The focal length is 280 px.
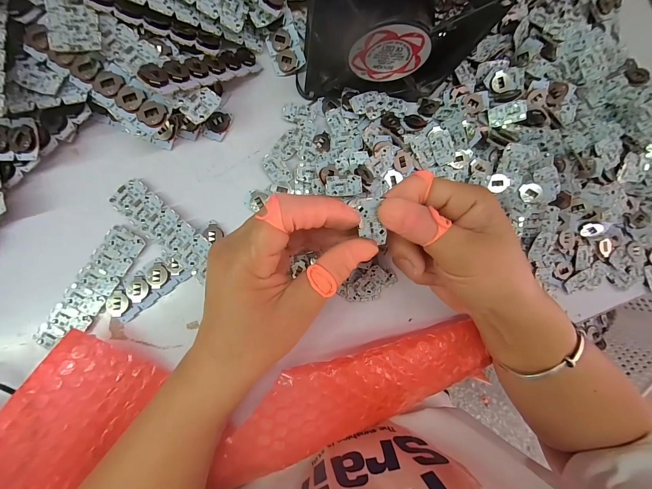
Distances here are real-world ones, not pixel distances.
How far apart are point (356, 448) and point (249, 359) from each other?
13.8 cm

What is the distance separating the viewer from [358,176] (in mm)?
235

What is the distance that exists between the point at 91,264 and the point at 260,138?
0.573 feet

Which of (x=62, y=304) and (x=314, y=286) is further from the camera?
(x=62, y=304)

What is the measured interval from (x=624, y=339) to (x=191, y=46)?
86.7 cm

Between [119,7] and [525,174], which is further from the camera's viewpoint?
[525,174]

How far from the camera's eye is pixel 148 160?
0.796ft

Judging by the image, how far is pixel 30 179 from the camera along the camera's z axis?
22.7 centimetres

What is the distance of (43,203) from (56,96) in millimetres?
84

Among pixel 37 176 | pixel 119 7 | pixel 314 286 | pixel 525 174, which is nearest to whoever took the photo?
pixel 314 286

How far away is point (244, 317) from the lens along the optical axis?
0.15m

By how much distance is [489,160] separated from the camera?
0.27 m

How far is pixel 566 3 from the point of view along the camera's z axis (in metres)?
0.29

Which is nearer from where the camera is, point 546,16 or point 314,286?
point 314,286

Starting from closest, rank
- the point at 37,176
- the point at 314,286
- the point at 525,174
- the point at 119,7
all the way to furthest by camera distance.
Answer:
the point at 314,286 → the point at 119,7 → the point at 37,176 → the point at 525,174

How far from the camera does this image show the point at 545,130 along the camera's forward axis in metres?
0.26

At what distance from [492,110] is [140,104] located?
0.30m

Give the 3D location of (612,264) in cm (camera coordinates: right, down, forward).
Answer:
(28.6, 2.0, 28.3)

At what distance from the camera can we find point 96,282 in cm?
22.8

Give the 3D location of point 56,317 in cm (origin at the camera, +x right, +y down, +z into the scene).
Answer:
(-21.2, 5.8, 22.3)

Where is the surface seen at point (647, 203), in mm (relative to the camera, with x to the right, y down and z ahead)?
(323, -41, 284)

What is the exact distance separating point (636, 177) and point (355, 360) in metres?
0.34

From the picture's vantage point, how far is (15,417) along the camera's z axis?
182 mm
